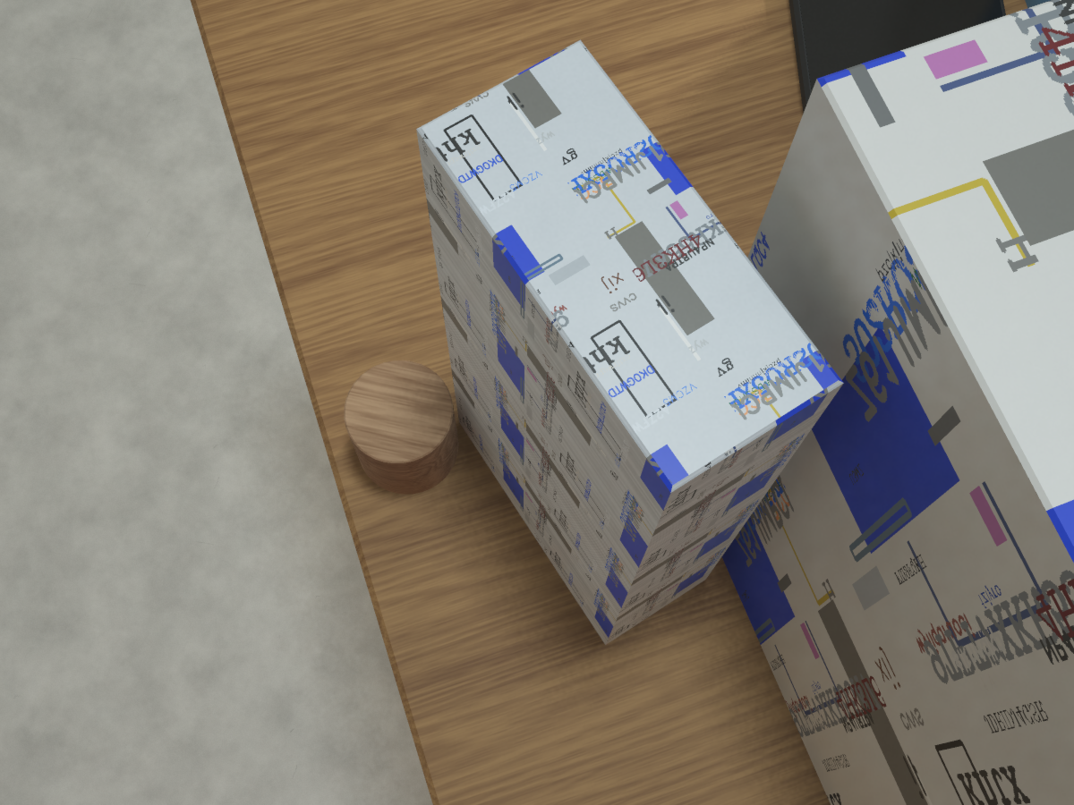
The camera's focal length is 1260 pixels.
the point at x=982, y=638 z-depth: 225mm
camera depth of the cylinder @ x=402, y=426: 372mm
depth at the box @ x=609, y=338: 227mm
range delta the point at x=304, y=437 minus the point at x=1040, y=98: 1082mm
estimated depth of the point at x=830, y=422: 261mm
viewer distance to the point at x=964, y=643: 234mm
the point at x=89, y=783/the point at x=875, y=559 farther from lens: the point at x=89, y=783
